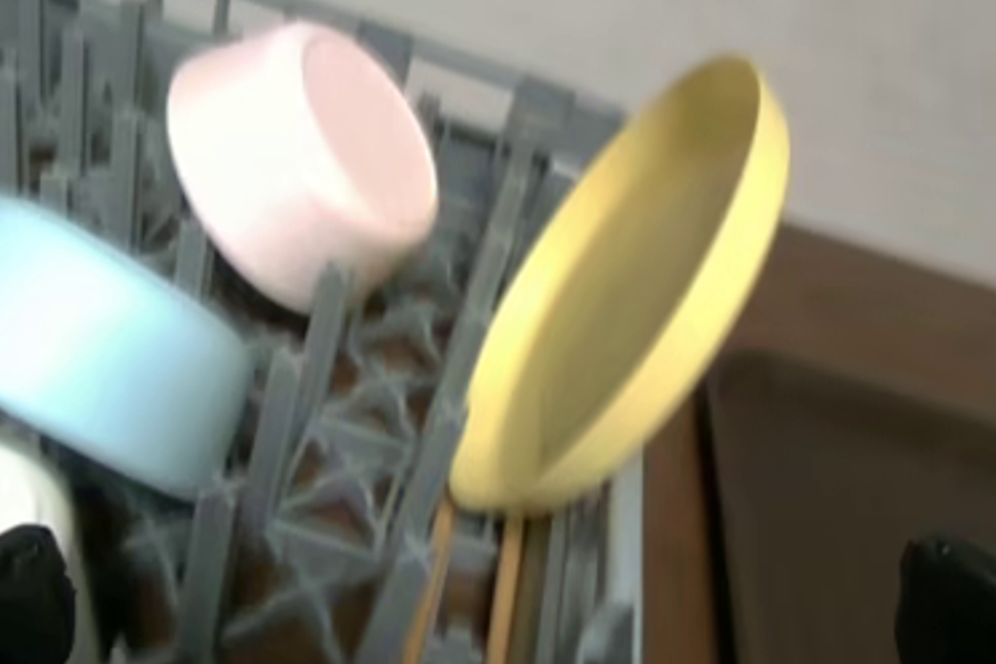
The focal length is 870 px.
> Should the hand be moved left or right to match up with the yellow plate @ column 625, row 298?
right
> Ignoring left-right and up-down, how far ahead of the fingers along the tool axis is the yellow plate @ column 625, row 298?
~0.221m
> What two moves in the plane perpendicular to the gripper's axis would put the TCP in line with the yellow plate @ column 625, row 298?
right 0.057m, then down 0.081m
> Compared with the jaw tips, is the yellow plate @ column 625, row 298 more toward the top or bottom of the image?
top
